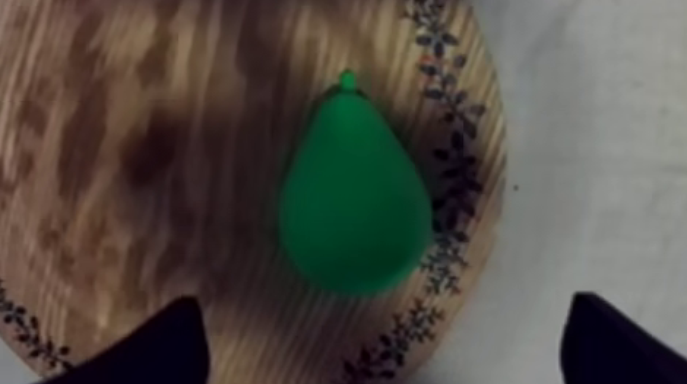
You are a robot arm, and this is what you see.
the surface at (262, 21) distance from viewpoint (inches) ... 9.6
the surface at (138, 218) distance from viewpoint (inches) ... 10.4
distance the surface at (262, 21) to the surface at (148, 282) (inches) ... 5.4
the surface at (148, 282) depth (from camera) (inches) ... 10.7
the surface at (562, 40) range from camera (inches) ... 9.6
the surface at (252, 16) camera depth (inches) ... 9.5
